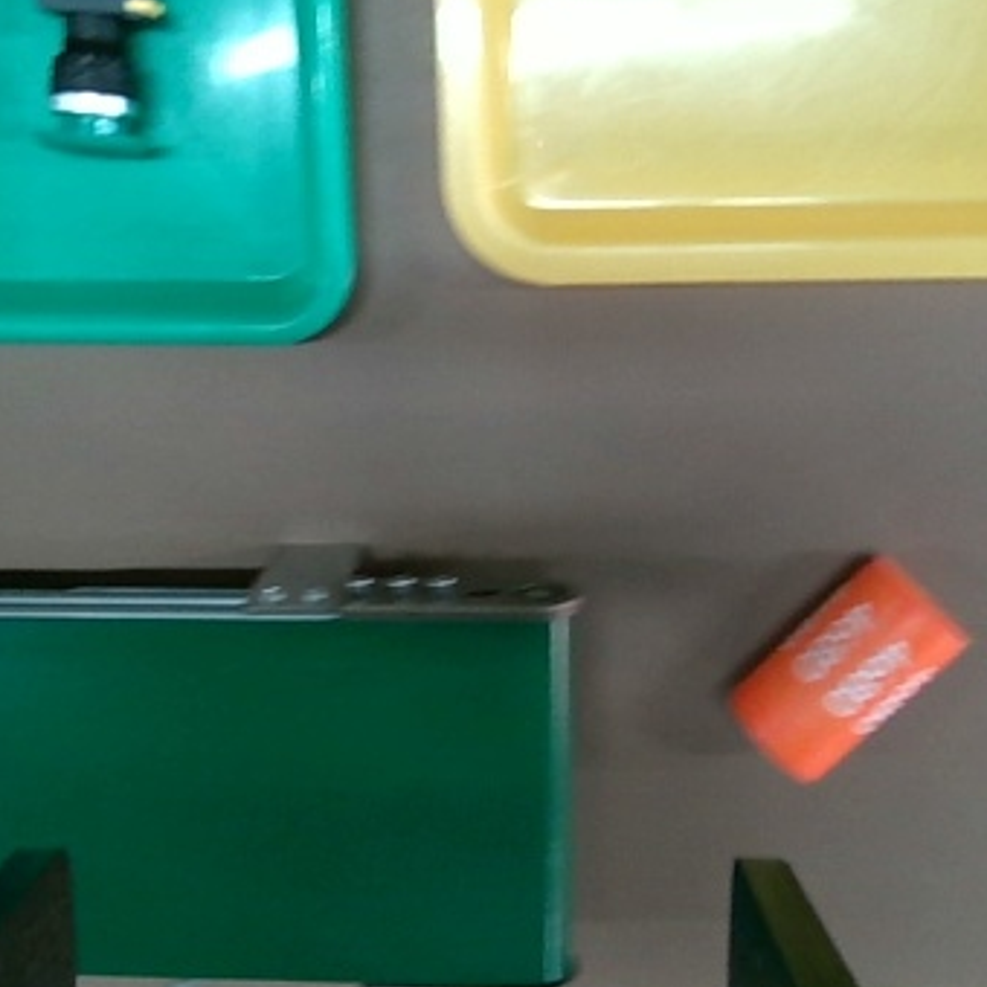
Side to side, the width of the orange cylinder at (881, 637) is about 46 millimeters.
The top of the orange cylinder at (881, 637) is 39 millimeters above the table.
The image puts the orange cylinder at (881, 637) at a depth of 410 millimeters.
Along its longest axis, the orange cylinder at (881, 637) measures 84 millimeters.
